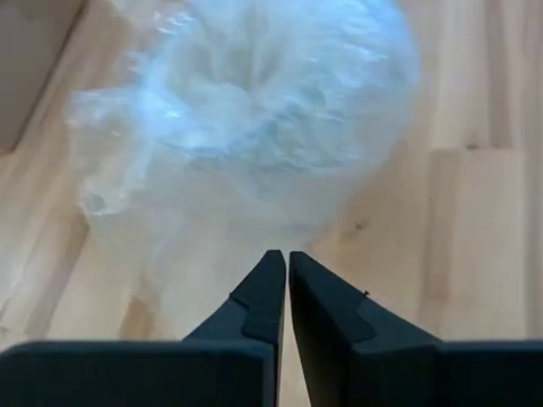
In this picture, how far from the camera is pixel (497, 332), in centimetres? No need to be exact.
17 cm
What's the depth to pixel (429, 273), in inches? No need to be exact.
7 in
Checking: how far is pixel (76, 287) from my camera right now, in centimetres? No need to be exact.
27 cm
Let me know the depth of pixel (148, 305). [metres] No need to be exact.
0.24 m
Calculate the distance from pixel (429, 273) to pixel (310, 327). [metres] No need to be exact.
0.13 m
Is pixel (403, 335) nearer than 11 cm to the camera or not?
yes
